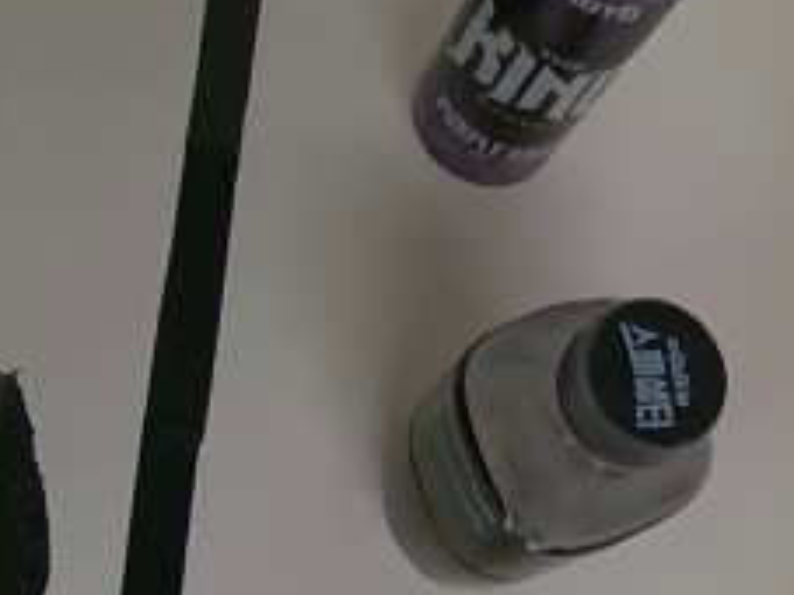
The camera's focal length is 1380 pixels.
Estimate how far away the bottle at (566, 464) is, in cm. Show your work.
True span ≈ 6.3 cm
Edges: (513, 324), (598, 546)
Span in pixels = √((598 - 513)² + (546 - 324)²) = 238 px
Distance from the camera = focal length × true span / span in pixels = 1380 × 6.3 / 238 = 36.5 cm
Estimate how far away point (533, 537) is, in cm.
36.7
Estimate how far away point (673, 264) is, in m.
0.54
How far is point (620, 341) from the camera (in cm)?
33.7
